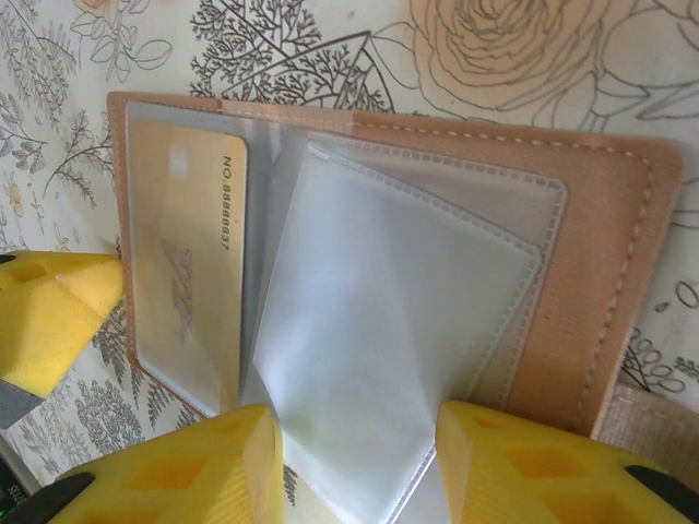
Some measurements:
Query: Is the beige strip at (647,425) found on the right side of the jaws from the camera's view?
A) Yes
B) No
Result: A
